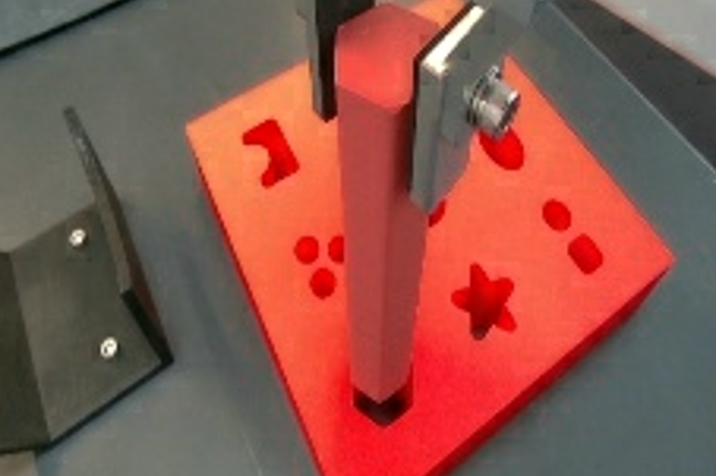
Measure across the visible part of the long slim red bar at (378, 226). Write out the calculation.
Real size ≈ 14.4 cm
Endpoints: (370, 398), (389, 5)
Apparent size = √((389 − 370)² + (398 − 5)²) = 393 px
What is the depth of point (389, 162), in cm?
13.7
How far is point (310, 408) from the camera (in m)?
0.254
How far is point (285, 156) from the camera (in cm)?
34.9
